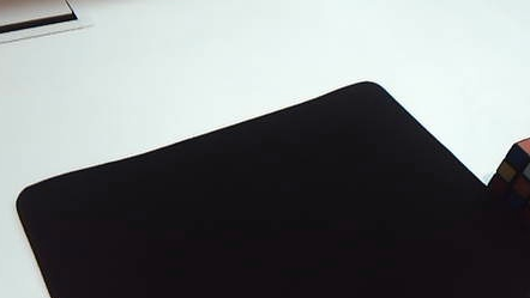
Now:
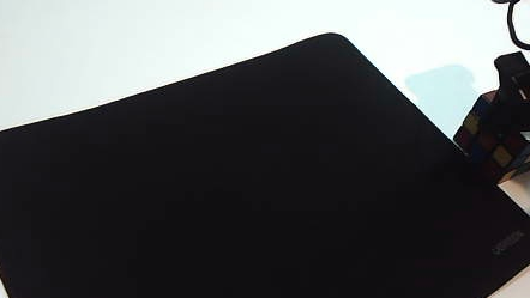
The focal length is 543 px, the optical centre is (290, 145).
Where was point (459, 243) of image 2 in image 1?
[496, 289]
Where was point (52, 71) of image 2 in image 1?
[105, 119]
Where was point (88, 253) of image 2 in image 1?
[134, 290]
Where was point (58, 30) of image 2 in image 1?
[111, 81]
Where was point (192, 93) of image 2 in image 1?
[233, 140]
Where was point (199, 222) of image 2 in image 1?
[239, 262]
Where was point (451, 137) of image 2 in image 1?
[486, 183]
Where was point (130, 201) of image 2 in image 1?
[174, 242]
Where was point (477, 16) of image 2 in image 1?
[511, 64]
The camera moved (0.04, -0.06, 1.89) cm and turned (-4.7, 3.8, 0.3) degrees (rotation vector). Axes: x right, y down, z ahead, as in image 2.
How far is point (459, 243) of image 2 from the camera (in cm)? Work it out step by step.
Match in image 1: (496, 289)
Lens distortion: small
Without the rotation = (496, 289) rotated by (4.7, -3.8, -0.3) degrees = (453, 239)
Disparity in x = 453 - 459 = -6 px, too small to triangulate
Depth by eye ≈ 42.2 cm
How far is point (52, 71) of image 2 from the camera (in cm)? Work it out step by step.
Match in image 1: (105, 119)
Lens distortion: small
Without the rotation = (105, 119) rotated by (4.7, -3.8, -0.3) degrees = (62, 74)
Disparity in x = 62 - 52 = 10 px
Pixels from centre = 62 - 290 = -228 px
Depth = (focal length * move right - pixels from centre * move ahead) / disparity = (543 * 0.04 - (-228) * 1.89) / 10 = (21.72 - (-430.92)) / 10 = 452.64 / 10 = 45.3 cm
